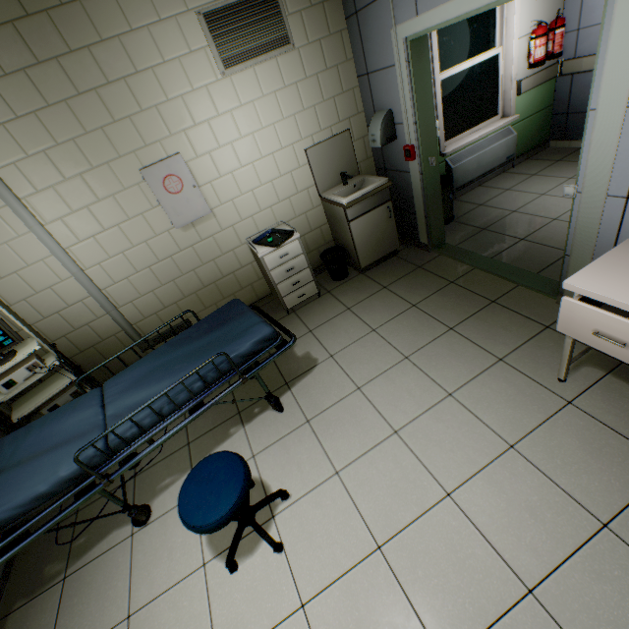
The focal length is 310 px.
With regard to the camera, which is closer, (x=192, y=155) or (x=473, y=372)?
(x=473, y=372)

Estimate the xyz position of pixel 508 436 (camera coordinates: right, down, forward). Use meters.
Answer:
(1.23, 0.77, 1.99)

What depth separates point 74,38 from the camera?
2457mm

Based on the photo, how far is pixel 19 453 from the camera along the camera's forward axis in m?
2.02

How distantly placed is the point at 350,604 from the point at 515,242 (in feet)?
11.8

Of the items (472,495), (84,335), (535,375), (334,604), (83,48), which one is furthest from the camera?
(84,335)

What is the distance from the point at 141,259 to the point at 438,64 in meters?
4.11

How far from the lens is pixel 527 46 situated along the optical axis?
4.14 metres

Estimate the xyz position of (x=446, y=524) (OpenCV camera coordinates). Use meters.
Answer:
(0.74, 1.17, 1.75)

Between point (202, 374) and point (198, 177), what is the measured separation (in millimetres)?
2172

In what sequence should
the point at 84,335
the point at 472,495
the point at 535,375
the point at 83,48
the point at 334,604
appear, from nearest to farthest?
the point at 334,604
the point at 472,495
the point at 535,375
the point at 83,48
the point at 84,335

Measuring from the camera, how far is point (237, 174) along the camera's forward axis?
11.0 ft

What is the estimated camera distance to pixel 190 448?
274 centimetres

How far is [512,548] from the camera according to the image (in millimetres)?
1587

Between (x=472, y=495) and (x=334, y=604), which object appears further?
(x=472, y=495)

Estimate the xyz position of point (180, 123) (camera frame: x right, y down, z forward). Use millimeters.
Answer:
(-1266, -1804, 2969)

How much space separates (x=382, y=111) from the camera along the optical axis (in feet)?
10.8

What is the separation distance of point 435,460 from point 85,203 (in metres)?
3.64

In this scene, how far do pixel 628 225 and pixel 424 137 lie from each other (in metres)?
1.89

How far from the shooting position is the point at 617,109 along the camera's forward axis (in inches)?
67.7

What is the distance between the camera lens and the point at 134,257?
10.8 ft

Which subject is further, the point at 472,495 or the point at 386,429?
the point at 386,429

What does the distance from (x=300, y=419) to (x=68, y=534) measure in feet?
6.64
